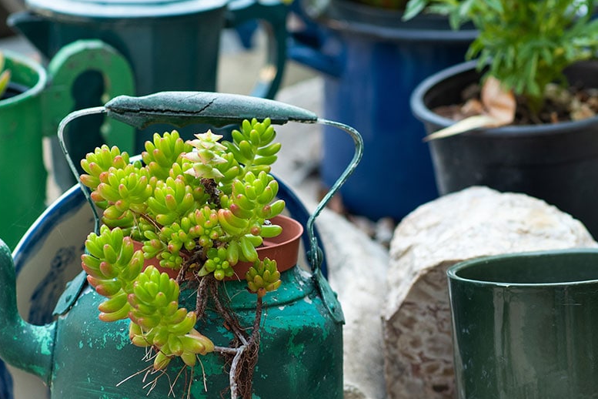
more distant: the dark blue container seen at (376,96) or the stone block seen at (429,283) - the dark blue container
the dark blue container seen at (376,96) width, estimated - 0.12 m
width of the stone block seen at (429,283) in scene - 0.16 m
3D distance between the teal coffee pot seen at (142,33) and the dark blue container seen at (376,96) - 0.26 m
